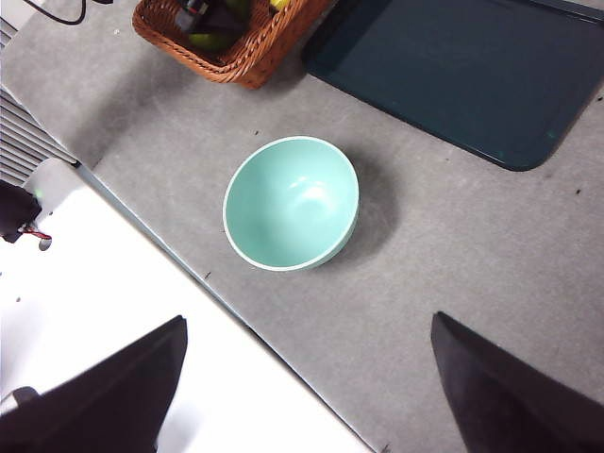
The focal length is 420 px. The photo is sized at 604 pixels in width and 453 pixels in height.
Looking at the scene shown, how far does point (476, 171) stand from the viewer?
1.198 feet

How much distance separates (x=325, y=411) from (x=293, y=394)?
0.100ft

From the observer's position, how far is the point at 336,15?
46.4cm

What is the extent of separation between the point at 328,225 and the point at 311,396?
0.146m

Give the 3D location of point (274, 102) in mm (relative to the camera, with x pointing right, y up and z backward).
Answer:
(-38, 133, -461)

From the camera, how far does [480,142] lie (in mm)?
366

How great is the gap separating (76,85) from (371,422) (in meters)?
0.556

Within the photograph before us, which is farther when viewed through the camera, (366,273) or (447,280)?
(366,273)

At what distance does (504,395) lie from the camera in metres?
0.084

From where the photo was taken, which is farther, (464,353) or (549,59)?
(549,59)

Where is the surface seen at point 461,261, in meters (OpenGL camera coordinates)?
(0.123, -0.030, -0.346)

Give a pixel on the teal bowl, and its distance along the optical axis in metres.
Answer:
(291, 204), 0.404 metres

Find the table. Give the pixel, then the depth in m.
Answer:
(454, 254), 0.350 m

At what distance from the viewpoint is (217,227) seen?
43.4 cm

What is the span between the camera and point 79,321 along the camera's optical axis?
1.484 feet

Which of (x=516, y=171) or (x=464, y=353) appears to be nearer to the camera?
(x=464, y=353)

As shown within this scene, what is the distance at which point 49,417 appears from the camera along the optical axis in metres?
0.073

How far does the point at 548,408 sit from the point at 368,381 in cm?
28.2

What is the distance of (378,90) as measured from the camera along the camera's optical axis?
0.418 meters
